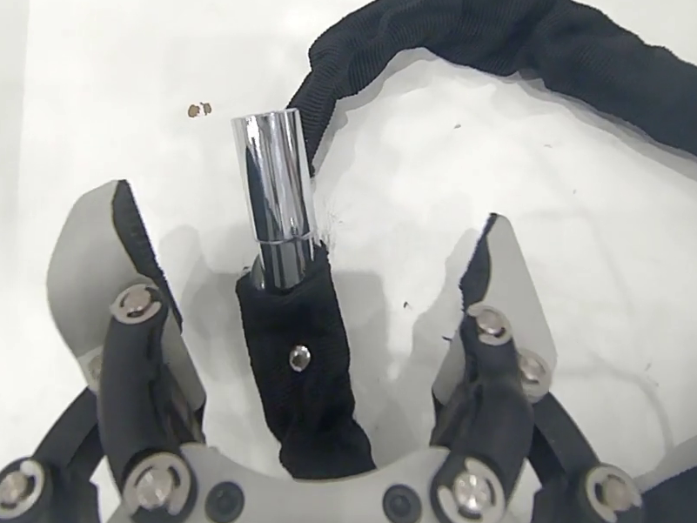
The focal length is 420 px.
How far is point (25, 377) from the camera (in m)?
0.139
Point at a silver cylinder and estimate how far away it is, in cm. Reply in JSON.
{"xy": [268, 141], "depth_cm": 11.0}
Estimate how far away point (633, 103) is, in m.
0.128
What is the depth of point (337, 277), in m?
0.138
